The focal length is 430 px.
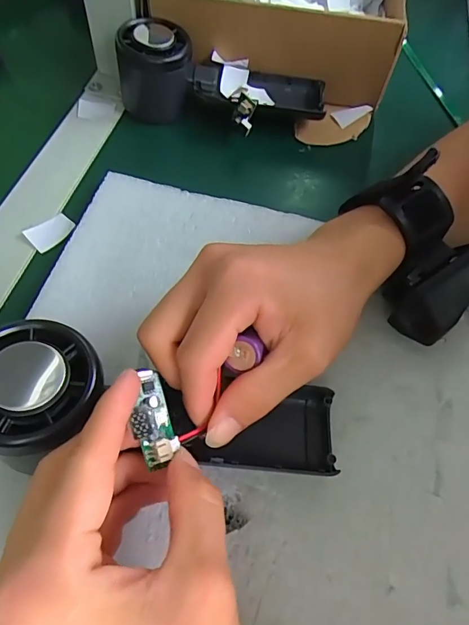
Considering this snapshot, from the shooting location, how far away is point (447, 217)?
234mm

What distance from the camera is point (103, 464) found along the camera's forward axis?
13.8cm

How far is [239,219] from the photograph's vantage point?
289mm

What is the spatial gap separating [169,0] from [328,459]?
33.7 cm

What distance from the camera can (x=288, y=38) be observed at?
33.8 centimetres

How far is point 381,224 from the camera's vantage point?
8.87 inches

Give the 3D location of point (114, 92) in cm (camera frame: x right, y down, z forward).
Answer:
(-10.2, -18.7, 36.2)

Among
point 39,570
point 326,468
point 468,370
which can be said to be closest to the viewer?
point 39,570

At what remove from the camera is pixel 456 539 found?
0.664 feet

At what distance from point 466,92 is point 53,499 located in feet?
2.718

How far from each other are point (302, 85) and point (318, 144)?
0.168ft

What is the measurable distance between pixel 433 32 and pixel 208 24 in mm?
492

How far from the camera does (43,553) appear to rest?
116 millimetres

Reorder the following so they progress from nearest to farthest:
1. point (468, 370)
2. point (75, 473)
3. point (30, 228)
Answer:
point (75, 473) → point (468, 370) → point (30, 228)

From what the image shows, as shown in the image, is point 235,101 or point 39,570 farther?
point 235,101

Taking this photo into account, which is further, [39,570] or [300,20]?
[300,20]

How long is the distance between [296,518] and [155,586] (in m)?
0.098

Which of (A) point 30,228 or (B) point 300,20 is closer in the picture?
(A) point 30,228

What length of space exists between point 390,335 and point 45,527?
0.208 m

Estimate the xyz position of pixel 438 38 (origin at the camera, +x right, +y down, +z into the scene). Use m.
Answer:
(0.308, -0.413, 0.642)

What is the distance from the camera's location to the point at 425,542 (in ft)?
0.662

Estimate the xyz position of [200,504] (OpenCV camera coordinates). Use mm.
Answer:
(-12, 66, 147)

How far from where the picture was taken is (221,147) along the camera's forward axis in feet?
1.138
